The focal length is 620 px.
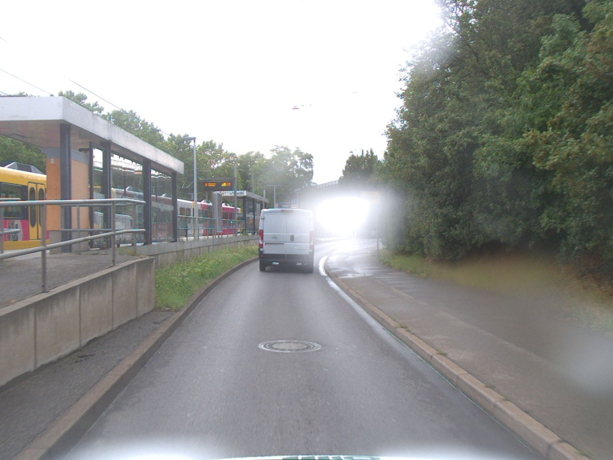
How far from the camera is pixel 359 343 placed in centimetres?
847

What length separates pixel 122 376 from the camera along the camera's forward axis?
19.6 feet

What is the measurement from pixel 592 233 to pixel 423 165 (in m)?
6.26

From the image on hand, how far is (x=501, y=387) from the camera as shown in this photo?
567cm

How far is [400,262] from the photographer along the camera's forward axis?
2334 centimetres

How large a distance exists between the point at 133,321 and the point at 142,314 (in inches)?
22.1

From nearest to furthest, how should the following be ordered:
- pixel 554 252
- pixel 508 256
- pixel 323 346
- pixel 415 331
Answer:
1. pixel 323 346
2. pixel 415 331
3. pixel 554 252
4. pixel 508 256

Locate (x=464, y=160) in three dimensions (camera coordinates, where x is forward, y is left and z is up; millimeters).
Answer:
(15694, -3997, 1667)

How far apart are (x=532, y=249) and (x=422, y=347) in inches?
380

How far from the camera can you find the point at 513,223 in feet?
49.6

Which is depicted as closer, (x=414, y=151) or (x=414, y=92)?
(x=414, y=92)

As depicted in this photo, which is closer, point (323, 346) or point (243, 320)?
point (323, 346)

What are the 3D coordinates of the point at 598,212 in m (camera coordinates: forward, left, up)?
(12.74, -5.97, 0.34)

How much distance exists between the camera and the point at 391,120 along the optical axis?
2085 centimetres

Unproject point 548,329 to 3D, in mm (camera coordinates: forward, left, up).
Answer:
(8578, -3332, -1299)

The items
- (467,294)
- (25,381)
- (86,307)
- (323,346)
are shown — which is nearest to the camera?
(25,381)

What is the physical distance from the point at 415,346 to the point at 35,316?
184 inches

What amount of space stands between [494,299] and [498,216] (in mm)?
6585

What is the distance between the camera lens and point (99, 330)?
24.6 feet

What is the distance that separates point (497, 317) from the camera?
9702 mm

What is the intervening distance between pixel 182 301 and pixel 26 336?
5.47 metres

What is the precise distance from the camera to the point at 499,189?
1561cm

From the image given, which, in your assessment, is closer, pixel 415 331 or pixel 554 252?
pixel 415 331
